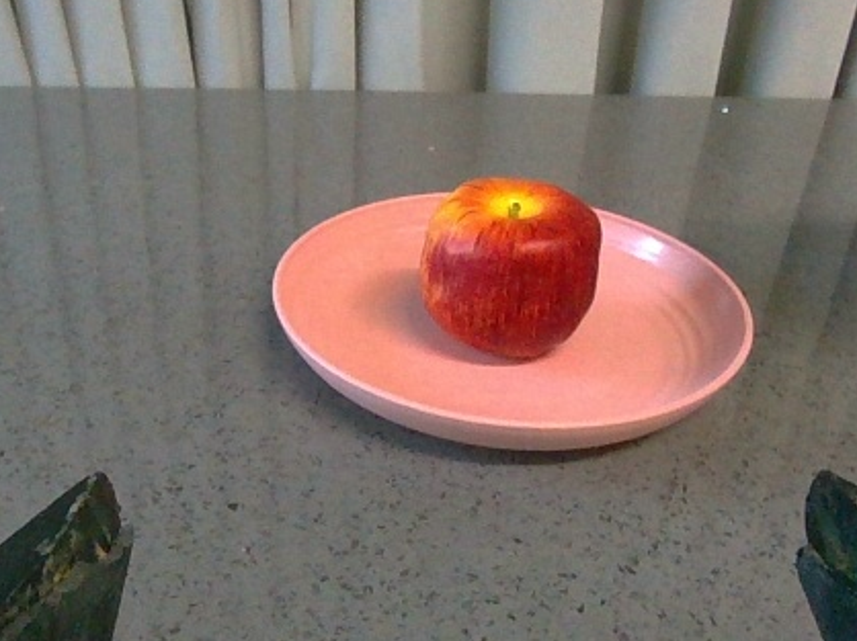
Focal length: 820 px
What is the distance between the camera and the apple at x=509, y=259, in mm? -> Somewhere near 297 millimetres.
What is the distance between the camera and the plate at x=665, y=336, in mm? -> Somewhere near 349 millimetres.
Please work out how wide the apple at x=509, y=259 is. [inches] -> Probably around 2.7 inches.
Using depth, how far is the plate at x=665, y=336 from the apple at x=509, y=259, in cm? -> They're about 9.6 centimetres apart.
